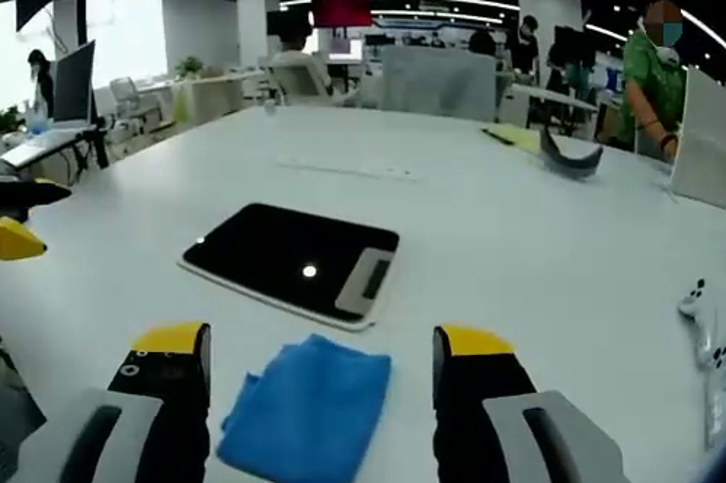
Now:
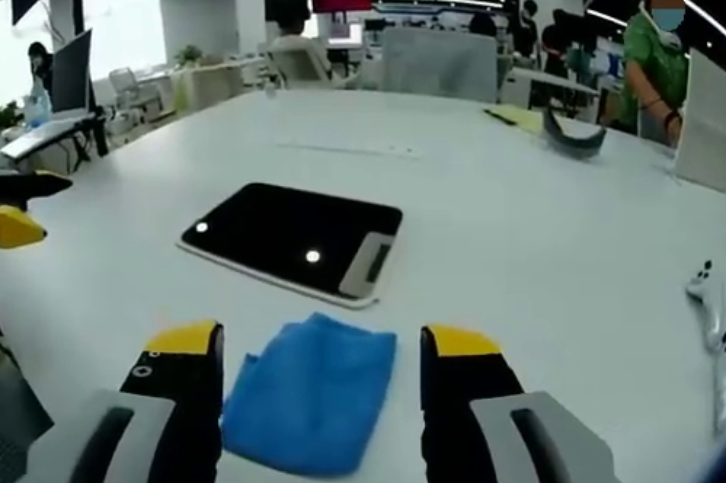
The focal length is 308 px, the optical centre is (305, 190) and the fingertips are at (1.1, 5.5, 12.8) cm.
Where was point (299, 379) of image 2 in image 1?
[297, 399]
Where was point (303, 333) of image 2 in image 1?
[301, 355]
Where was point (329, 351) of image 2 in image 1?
[327, 372]
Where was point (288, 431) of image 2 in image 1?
[287, 448]
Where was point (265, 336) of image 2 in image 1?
[265, 358]
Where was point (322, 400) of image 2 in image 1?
[320, 419]
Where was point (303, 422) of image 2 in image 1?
[301, 439]
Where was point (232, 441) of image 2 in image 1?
[232, 456]
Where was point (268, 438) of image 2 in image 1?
[268, 454]
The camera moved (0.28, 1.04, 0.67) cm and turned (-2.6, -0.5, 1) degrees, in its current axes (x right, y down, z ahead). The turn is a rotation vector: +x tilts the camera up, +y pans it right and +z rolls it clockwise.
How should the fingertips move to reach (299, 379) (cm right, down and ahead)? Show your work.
Same point in image 1: (297, 399)
Lens distortion: too large to triangulate
Estimated depth ~ 17.5 cm
Right of the camera ~ -0.4 cm
Down from the camera ~ 12.4 cm
Offset = (right, down, depth) - fingertips = (-0.4, 12.4, 17.5) - (1.1, 5.5, 12.8) = (-1.5, 6.9, 4.7) cm
Is that point where the fingertips would close? no
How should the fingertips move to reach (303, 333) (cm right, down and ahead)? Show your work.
Same point in image 1: (301, 355)
Lens distortion: too large to triangulate
Estimated depth ~ 20.6 cm
Right of the camera ~ -0.1 cm
Down from the camera ~ 10.4 cm
Offset = (right, down, depth) - fingertips = (-0.1, 10.4, 20.6) - (1.1, 5.5, 12.8) = (-1.2, 4.9, 7.8) cm
Is that point where the fingertips would close? no
